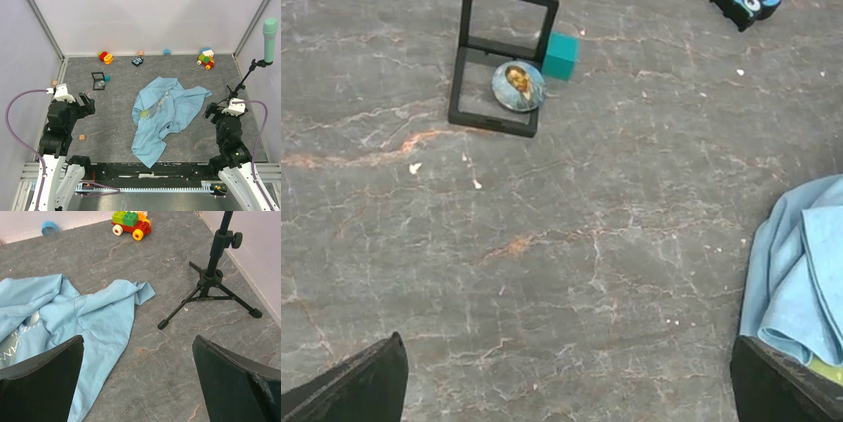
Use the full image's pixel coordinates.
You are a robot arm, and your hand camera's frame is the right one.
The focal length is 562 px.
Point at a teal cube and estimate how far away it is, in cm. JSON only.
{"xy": [561, 55], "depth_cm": 45.8}
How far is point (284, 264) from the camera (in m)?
0.371
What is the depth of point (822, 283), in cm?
42.8
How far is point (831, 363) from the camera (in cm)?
41.2
